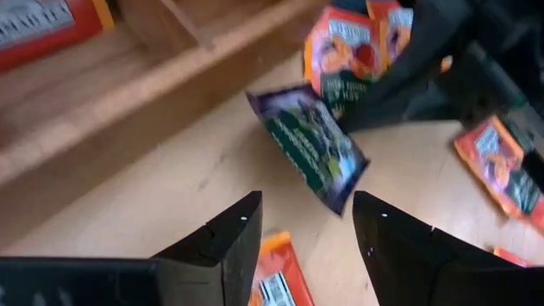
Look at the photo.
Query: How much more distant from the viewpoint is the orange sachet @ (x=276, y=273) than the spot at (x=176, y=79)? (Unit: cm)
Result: 3.3
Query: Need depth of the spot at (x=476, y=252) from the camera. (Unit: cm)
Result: 6.1
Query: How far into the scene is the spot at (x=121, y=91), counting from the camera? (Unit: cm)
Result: 8.8
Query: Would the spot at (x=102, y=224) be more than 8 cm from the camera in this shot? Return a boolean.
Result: True
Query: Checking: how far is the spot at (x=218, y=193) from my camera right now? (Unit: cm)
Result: 13.6
